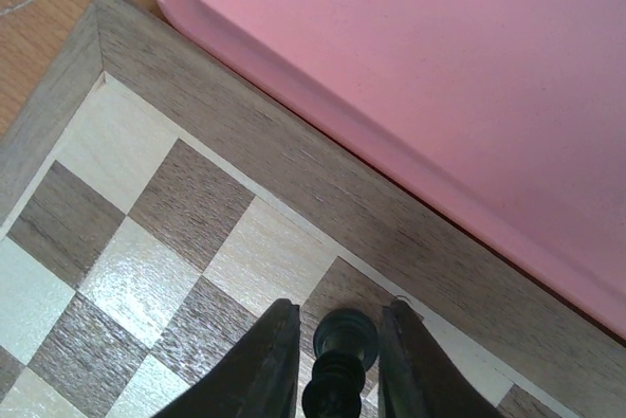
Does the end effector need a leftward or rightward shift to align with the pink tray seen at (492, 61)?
Right.
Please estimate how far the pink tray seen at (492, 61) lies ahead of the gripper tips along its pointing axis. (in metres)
0.072 metres.
